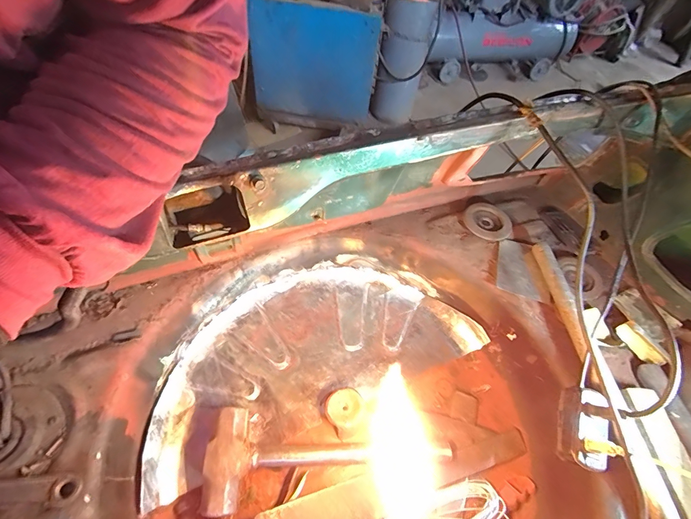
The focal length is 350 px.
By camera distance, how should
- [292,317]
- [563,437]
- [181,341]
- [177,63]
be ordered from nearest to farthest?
[177,63], [563,437], [181,341], [292,317]

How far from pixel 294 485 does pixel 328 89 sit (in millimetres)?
1822

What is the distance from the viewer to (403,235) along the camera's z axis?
63.5cm

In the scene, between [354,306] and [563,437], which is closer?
[563,437]

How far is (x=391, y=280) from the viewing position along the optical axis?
0.70 meters

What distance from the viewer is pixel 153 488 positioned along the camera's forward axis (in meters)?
0.47

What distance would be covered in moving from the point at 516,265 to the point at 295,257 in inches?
15.28

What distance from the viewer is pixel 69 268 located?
195mm

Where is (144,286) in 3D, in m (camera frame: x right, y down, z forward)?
(-0.299, 0.040, 0.526)

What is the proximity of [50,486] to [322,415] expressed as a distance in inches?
12.90

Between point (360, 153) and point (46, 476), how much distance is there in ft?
1.57

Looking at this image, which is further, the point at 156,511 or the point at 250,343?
the point at 250,343

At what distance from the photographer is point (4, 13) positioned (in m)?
0.17

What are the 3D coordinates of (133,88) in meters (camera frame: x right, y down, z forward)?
(-0.128, -0.103, 0.214)

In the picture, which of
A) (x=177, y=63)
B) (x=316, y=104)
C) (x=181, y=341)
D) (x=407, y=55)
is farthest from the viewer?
(x=316, y=104)

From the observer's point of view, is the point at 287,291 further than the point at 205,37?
Yes

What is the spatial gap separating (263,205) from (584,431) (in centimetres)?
46.7

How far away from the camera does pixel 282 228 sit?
0.53m

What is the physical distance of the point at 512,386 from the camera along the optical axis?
60.7 centimetres

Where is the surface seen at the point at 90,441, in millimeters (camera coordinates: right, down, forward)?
(-296, 211, 411)

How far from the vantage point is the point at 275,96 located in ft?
6.45

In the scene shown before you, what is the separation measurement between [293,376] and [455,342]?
294mm

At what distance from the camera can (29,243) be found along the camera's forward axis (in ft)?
0.56
